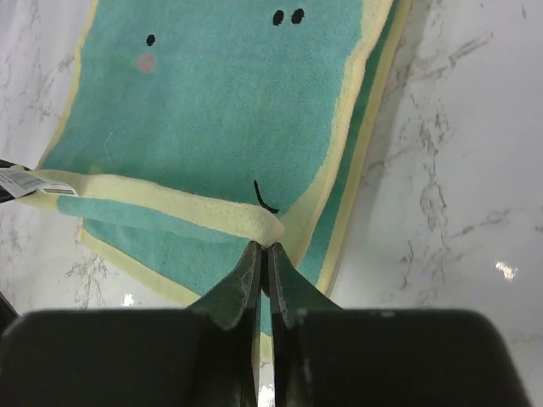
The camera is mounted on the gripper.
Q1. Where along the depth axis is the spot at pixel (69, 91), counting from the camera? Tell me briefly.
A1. From where the picture was taken, the spot at pixel (69, 91) is about 33.3 centimetres away.

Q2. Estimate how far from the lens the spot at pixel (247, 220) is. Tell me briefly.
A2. Looking through the camera, the spot at pixel (247, 220) is about 14.3 centimetres away.

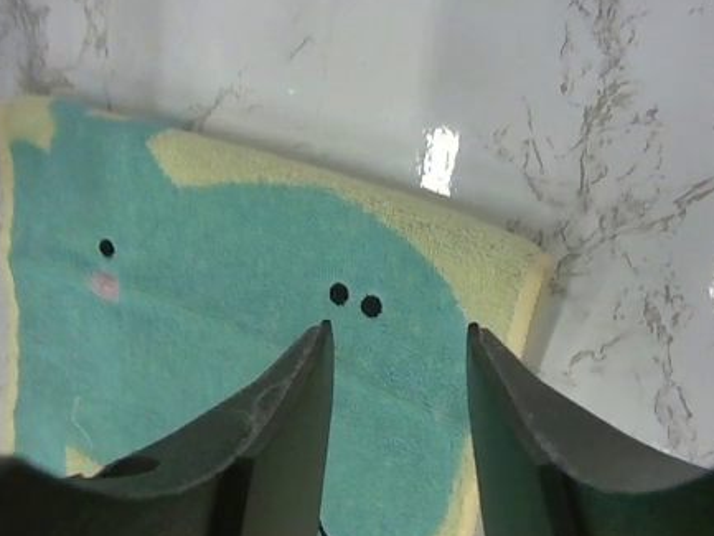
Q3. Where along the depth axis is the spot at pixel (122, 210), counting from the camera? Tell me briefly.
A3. From where the picture was taken, the spot at pixel (122, 210) is about 28.1 centimetres away.

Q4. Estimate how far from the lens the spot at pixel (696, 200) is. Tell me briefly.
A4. Looking through the camera, the spot at pixel (696, 200) is about 19.0 centimetres away.

